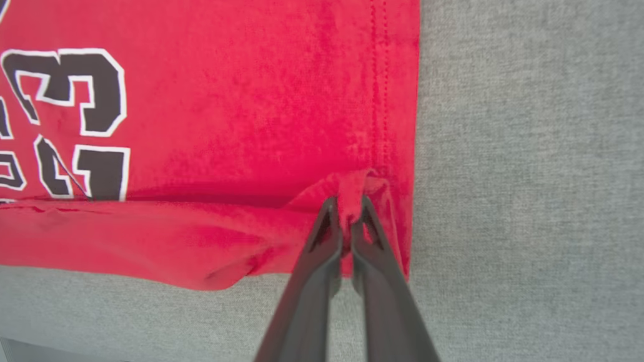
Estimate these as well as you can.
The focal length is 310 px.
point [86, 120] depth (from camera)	163mm
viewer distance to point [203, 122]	151mm
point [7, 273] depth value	225mm
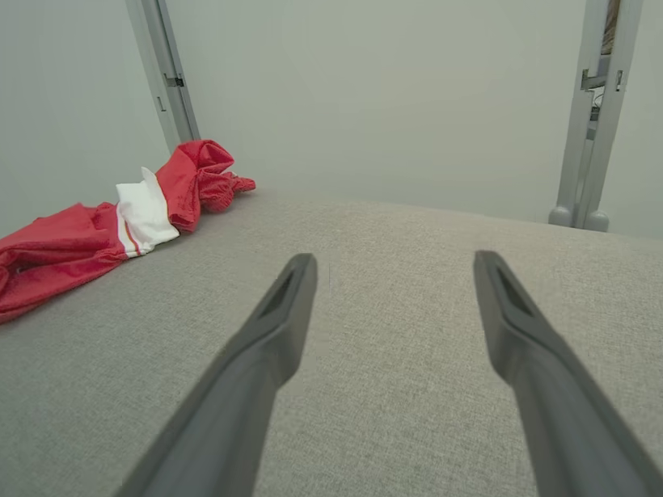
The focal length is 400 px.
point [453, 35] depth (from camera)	727mm
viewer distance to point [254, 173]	1165mm
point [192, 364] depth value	322mm
